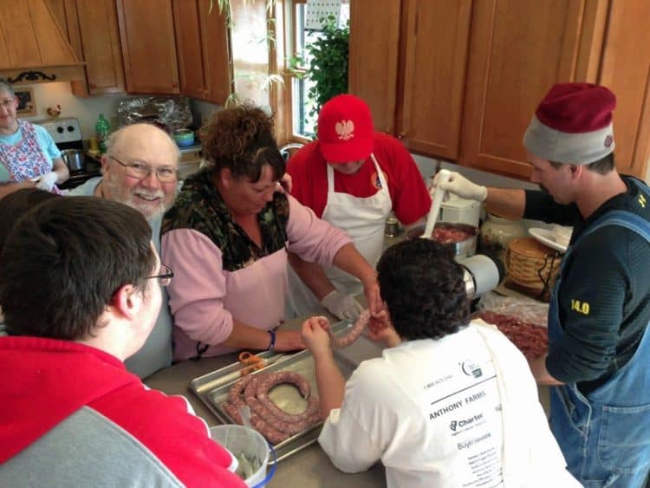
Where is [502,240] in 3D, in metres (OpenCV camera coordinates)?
(0.81, -0.02, 2.38)

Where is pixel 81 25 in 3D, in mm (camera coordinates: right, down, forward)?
(-1885, -1688, 4023)

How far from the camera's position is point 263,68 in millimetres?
3896

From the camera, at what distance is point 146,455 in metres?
0.67

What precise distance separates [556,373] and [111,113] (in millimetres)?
4463

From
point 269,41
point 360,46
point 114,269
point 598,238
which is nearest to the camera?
point 114,269

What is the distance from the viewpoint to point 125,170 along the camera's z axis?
150cm

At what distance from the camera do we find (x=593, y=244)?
1172 mm

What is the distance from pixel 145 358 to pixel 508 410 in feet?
3.17

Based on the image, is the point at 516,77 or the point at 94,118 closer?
the point at 516,77

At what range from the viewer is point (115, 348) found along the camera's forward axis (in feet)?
2.57

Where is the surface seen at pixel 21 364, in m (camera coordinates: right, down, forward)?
(-0.40, 0.16, 0.68)

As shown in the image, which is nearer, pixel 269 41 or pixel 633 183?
pixel 633 183

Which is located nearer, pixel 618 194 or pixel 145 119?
pixel 618 194

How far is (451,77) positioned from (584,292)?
1.39 m

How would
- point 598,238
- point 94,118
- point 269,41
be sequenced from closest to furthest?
point 598,238, point 269,41, point 94,118

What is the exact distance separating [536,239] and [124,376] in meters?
1.88

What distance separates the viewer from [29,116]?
4.30 m

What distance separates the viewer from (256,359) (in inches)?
59.9

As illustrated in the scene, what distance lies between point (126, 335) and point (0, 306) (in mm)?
176

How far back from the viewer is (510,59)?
2041 mm

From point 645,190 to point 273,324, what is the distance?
1.17m

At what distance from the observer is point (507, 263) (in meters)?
2.18
